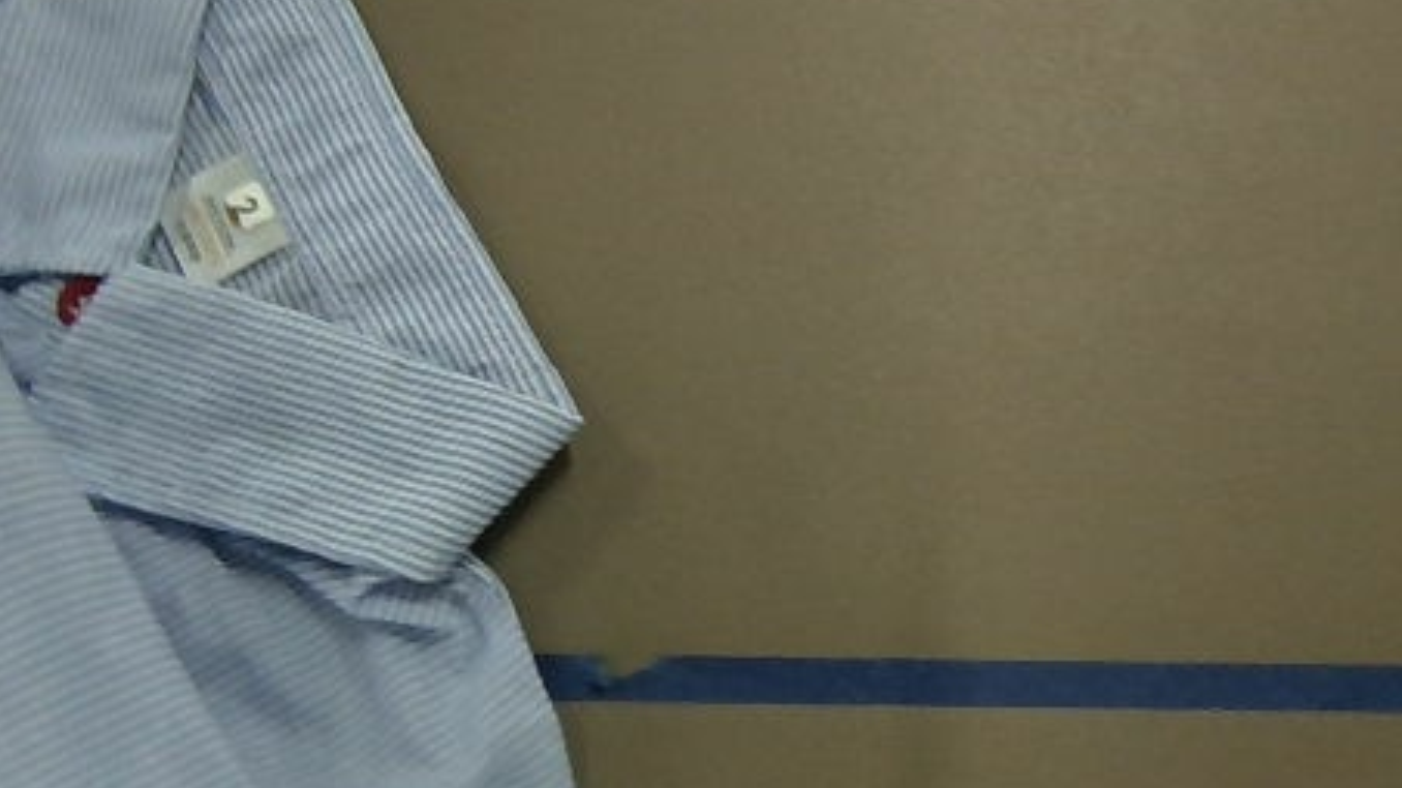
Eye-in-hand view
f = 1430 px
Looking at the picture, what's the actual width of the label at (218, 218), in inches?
0.9 in
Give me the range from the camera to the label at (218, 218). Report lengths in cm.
32.0 cm
